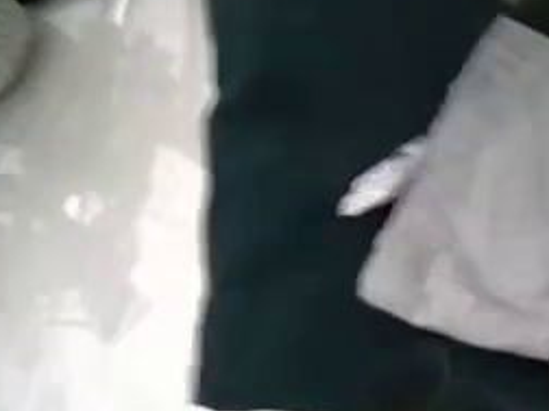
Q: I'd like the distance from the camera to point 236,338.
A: Approximately 300 mm.
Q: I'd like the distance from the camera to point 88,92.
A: Approximately 528 mm.
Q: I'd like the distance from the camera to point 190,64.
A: Approximately 472 mm.
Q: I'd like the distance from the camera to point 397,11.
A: Approximately 306 mm.
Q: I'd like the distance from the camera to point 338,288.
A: Approximately 280 mm.
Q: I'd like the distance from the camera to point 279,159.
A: Approximately 315 mm.
